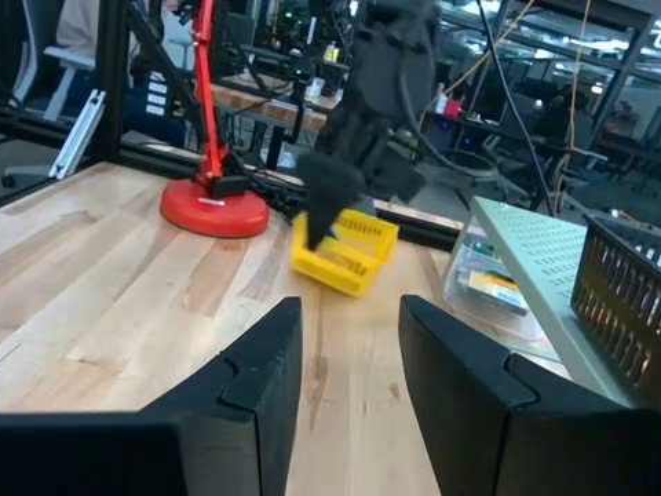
Measure point x=108, y=245 to point x=427, y=291, straight line. [centimetres] Answer in a sentence. -> The estimated distance from point x=427, y=291 to point x=108, y=245 is 38.7 cm.
Please tell me whether point x=507, y=305 or point x=657, y=26 is farther from the camera. Answer in a sentence. -> Of the two, point x=507, y=305 and point x=657, y=26, the farther is point x=657, y=26.
Along the viewing direction, how far away is point x=207, y=146 (centimetres)? Answer in a sentence. -> In camera coordinates, point x=207, y=146 has a depth of 59.2 cm.
What is the distance between the camera and point x=427, y=291 (centimetres)? Answer in a sentence. -> Measured from the camera, point x=427, y=291 is 58.6 cm away.
Range to point x=366, y=379 (centimetres)? Answer in a sentence. -> Looking through the camera, point x=366, y=379 is about 39.6 cm away.
What distance separates point x=366, y=379 from point x=207, y=146 (centimetres)? Answer in a sentence. -> Between point x=366, y=379 and point x=207, y=146, the distance is 37.4 cm.
